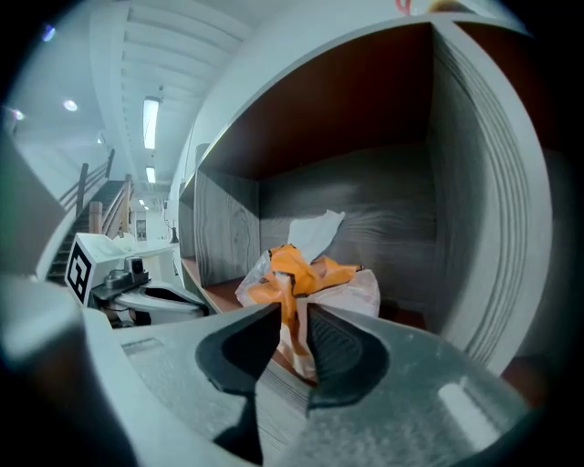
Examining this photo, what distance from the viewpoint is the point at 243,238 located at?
26.4cm

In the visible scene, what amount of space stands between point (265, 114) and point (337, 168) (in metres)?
0.116

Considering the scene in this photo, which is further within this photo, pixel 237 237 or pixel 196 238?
pixel 237 237

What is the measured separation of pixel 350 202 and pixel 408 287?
0.410 ft

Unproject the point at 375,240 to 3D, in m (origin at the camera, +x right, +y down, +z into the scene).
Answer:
(0.097, 0.006, 0.150)

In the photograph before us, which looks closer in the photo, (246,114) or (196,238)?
(246,114)

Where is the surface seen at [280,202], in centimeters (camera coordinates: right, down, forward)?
(-2.4, -6.1, 25.0)

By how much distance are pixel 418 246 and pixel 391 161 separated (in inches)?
3.98

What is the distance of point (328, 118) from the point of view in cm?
10.5

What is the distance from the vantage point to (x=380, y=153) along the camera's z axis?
13.8 cm

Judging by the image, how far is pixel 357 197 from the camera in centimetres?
16.2

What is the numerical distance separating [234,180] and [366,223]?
0.782 feet

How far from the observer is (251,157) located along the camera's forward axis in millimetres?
182

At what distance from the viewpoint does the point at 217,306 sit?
0.155 meters

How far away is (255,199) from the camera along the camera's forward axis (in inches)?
11.07

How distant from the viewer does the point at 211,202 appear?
0.699 ft

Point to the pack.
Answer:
(315,273)
